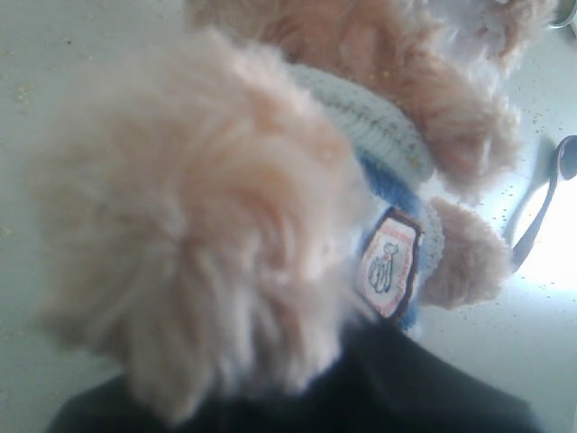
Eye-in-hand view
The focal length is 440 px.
Going straight from the surface at (559, 109) to the surface at (134, 49) covers 44 cm.
From the viewpoint of this photo, the surface at (49, 96) is 18 cm away.
The distance separating the surface at (161, 21) and the surface at (548, 233) is roughly 41 cm.
Of the surface at (161, 21) and the surface at (517, 183), the one nearer the lens is the surface at (161, 21).
In terms of distance to the camera, between the surface at (548, 233) and the surface at (134, 49) the larger belongs to the surface at (548, 233).
In the depth comparison of the surface at (559, 109) and the surface at (23, 200), the closer one is the surface at (23, 200).
